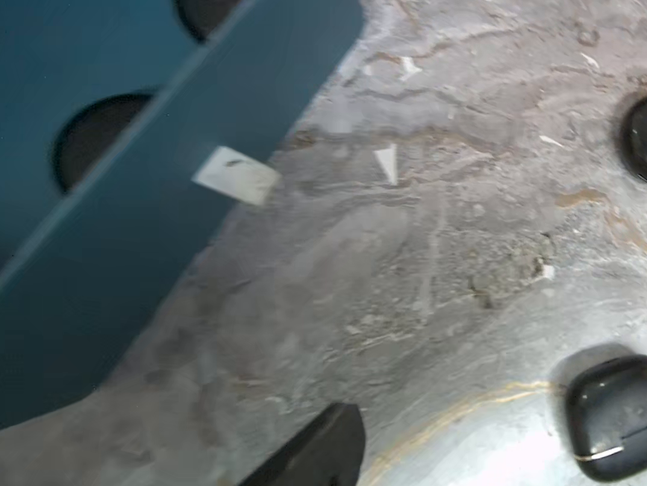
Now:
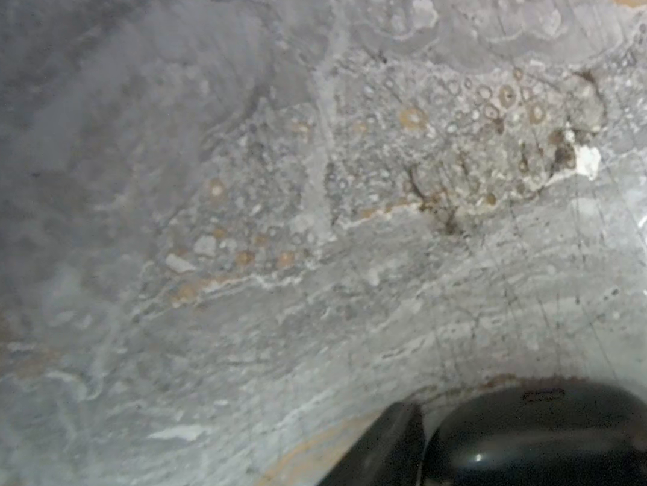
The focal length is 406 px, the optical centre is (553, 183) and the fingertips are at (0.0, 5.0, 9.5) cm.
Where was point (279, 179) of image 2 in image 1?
[408, 285]
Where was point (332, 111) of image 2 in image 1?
[436, 252]
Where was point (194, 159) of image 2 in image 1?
[369, 276]
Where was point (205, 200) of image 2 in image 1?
[370, 296]
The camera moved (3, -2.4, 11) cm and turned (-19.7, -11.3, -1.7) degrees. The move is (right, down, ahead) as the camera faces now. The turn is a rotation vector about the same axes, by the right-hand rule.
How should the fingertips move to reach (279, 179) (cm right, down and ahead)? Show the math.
Same point in image 1: (408, 285)
Lens distortion: small
Without the rotation = (408, 285) rotated by (19.7, 11.3, 1.7) degrees = (496, 138)
Parallax in x = 496 - 279 = 217 px
Pixels from centre = 496 - 553 = -57 px
Depth = (focal length · move right - pixels from centre · move ahead) / parallax = (406 · 3 - (-57) · 11) / 217 = (1218 - (-627)) / 217 = 1845 / 217 = 8.5 cm
Right of the camera = (x - centre x) · depth / focal length = (279 - 553) · 8.5 / 406 = -5.7 cm
Down from the camera = (y - centre y) · depth / focal length = (179 - 183) · 8.5 / 406 = -0.1 cm
Offset = (right, down, depth) - fingertips = (-5.7, -0.1, 8.5) - (0.0, 5.0, 9.5) = (-5.7, -5.1, -1.0) cm
Would the fingertips close on that exact spot? no
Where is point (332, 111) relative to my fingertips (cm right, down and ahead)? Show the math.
Same point in image 1: (436, 252)
Lens distortion: small
Without the rotation = (436, 252) rotated by (19.7, 11.3, 1.7) degrees = (520, 108)
Parallax in x = 520 - 332 = 188 px
Pixels from centre = 520 - 553 = -33 px
Depth = (focal length · move right - pixels from centre · move ahead) / parallax = (406 · 3 - (-33) · 11) / 188 = (1218 - (-363)) / 188 = 1581 / 188 = 8.4 cm
Right of the camera = (x - centre x) · depth / focal length = (332 - 553) · 8.4 / 406 = -4.6 cm
Down from the camera = (y - centre y) · depth / focal length = (111 - 183) · 8.4 / 406 = -1.5 cm
Offset = (right, down, depth) - fingertips = (-4.6, -1.5, 8.4) - (0.0, 5.0, 9.5) = (-4.6, -6.5, -1.1) cm
Would the fingertips close on that exact spot? no
